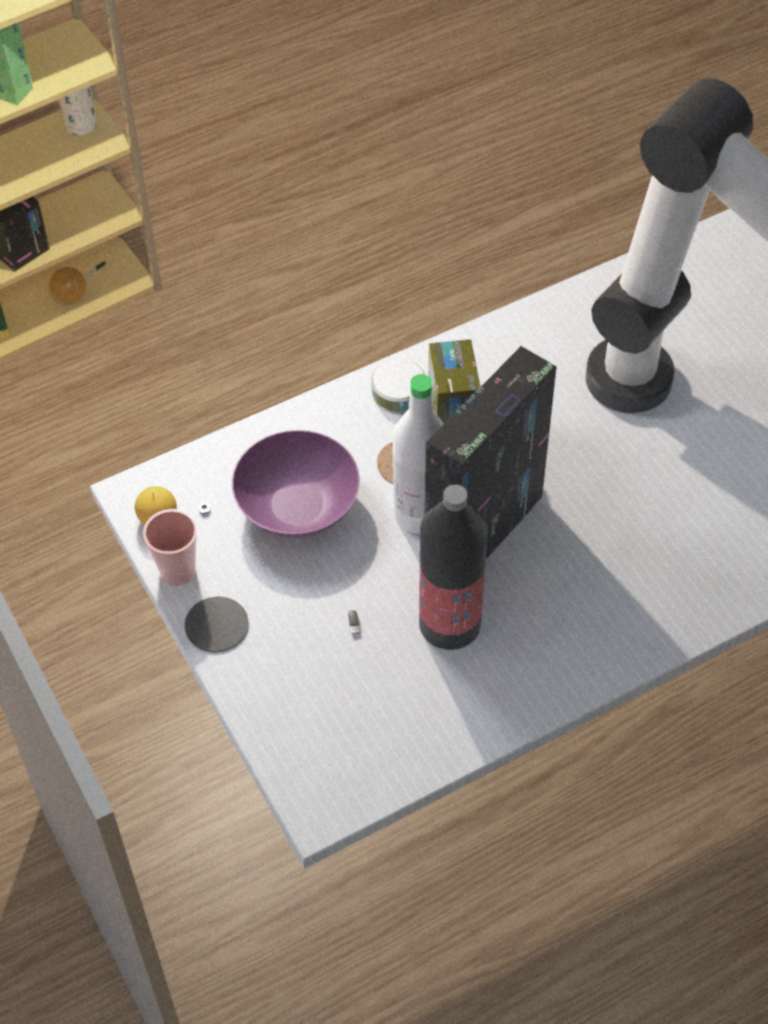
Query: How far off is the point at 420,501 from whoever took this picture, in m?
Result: About 2.5 m.
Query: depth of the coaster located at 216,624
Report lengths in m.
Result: Approximately 2.5 m.
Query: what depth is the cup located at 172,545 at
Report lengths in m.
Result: Looks like 2.5 m.
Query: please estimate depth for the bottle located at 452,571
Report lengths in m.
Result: It's 2.3 m away.
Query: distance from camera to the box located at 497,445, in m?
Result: 2.3 m from the camera.
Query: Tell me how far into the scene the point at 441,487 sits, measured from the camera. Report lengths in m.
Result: It's about 2.3 m away.
